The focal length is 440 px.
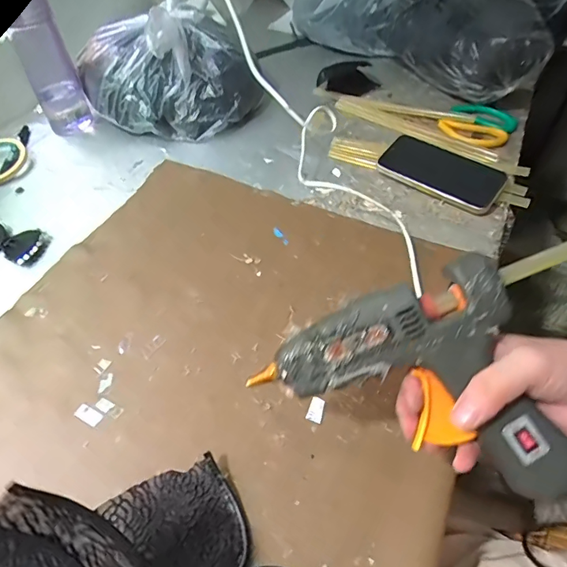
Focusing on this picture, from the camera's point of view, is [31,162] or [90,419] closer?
[90,419]

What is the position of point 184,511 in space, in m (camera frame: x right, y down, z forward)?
(-0.076, 0.176, 0.345)

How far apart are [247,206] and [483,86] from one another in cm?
40.7

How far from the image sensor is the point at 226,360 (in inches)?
17.17

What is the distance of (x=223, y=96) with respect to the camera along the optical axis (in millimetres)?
666

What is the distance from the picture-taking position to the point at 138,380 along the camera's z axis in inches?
16.67

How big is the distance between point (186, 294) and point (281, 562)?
27.3 cm

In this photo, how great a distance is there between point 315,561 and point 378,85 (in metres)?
0.71

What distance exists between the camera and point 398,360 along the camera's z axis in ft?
0.96

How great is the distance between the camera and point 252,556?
0.33 m

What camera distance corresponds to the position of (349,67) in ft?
2.50

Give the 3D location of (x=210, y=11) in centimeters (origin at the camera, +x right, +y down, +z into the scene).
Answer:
(-14.7, -54.9, 87.4)

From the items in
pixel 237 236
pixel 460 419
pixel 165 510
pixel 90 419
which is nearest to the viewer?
pixel 460 419

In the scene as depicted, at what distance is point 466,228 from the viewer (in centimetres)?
53.9

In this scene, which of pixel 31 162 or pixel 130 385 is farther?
pixel 31 162

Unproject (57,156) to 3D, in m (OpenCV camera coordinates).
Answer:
(-0.351, -0.199, 0.678)

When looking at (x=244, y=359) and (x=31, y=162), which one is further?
(x=31, y=162)

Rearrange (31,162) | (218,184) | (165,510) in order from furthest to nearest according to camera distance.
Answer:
(31,162), (218,184), (165,510)

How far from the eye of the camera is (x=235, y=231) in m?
0.54

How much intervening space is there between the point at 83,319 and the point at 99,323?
1.9 centimetres

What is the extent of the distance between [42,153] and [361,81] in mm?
542

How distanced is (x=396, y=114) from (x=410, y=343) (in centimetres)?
52.1

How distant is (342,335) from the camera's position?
292mm
